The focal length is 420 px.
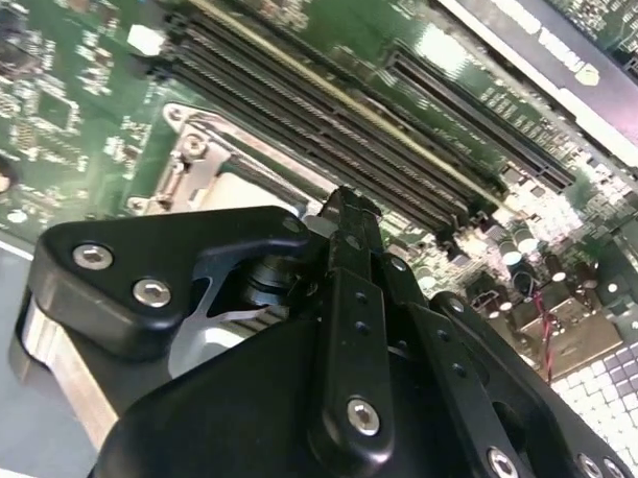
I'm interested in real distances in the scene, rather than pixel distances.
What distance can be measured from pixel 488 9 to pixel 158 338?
83 millimetres

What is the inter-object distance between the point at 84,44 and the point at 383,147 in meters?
0.122

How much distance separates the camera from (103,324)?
6.6cm

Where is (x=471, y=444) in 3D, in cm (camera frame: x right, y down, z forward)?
(2.4, 3.2, 6.5)

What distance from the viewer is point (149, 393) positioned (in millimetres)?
60

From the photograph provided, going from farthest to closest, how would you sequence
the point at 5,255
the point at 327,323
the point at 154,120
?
the point at 5,255
the point at 154,120
the point at 327,323

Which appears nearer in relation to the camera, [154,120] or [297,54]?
[297,54]

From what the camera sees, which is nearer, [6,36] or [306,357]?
[306,357]

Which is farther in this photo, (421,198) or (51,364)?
(421,198)

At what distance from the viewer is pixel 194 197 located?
0.187 meters

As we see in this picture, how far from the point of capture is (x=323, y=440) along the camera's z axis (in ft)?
0.196

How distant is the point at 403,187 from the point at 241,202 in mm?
71

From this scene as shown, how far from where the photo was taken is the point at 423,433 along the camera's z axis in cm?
7.3

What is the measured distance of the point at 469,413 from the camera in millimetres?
72

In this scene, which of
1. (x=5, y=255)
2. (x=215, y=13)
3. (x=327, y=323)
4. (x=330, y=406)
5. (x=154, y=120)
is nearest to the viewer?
(x=330, y=406)

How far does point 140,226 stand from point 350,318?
0.151ft

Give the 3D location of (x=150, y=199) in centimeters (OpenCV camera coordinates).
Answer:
(-8.0, -1.9, 19.8)

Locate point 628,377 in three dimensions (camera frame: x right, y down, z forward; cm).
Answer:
(13.0, 5.8, 17.2)

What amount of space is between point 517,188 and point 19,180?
0.232 meters

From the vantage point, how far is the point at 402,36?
0.143 meters

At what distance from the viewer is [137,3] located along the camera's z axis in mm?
145

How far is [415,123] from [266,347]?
0.387 feet

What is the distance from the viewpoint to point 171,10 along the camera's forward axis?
132 millimetres
